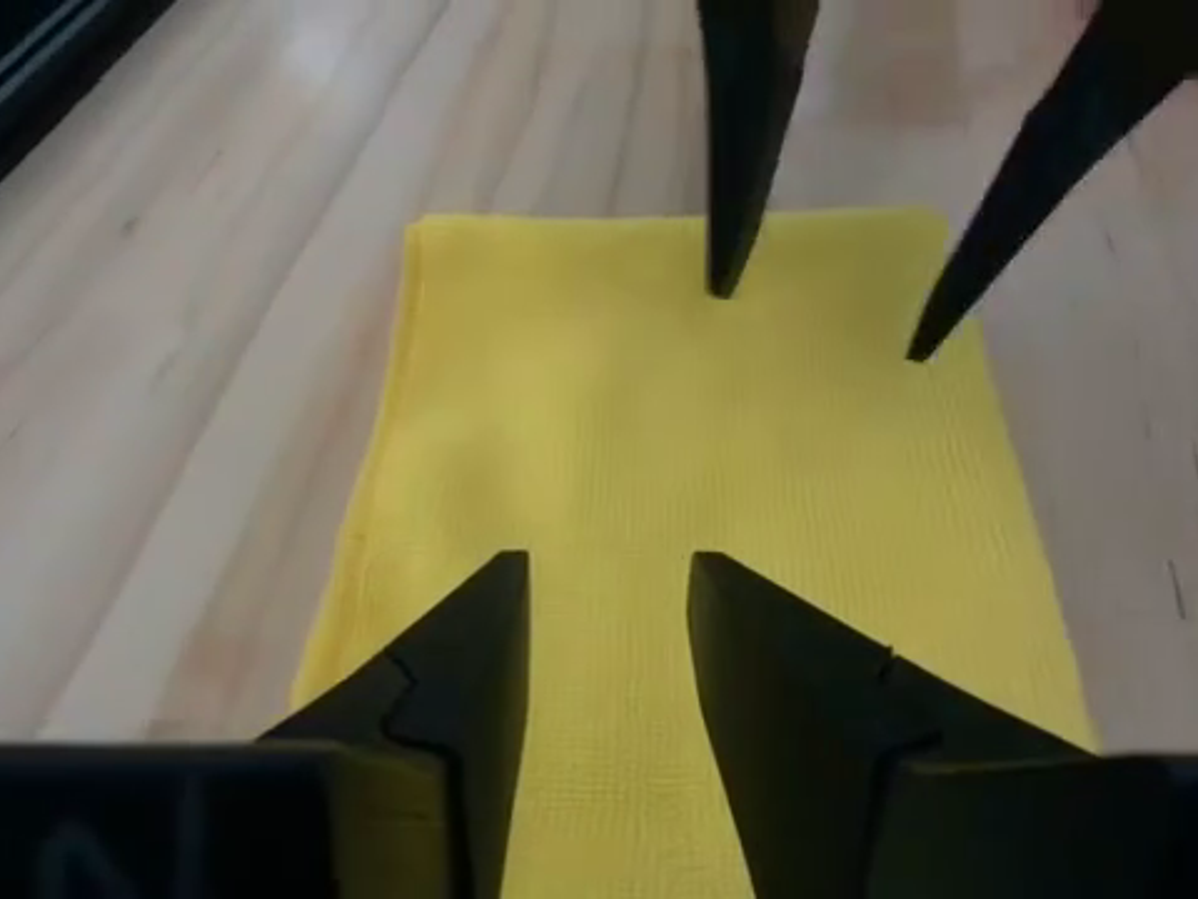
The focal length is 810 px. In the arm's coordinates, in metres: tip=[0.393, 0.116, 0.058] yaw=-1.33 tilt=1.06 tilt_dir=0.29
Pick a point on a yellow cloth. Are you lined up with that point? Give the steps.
Yellow cloth: pixel (630, 423)
Going straight down, the gripper lands at: (634, 765)
Offset right in the image ~ 0.005 m
Offset up in the image ~ 0.084 m
Image right, in the arm's axes = (cos(yaw), sin(yaw)) = (cos(-1.33), sin(-1.33)) = (0.238, -0.971)
Image up, in the arm's axes = (-sin(yaw), cos(yaw)) = (0.971, 0.238)
Move = offset right * image right + offset up * image up = 0.005 * (0.238, -0.971) + 0.084 * (0.971, 0.238) = (0.083, 0.015) m
Target = tip + move = (0.393, 0.116) + (0.083, 0.015) = (0.476, 0.131) m
Length of the move = sqrt(0.083**2 + 0.015**2) = 0.084 m
Lined up (within 0.02 m)? 0.084 >= 0.02, so no
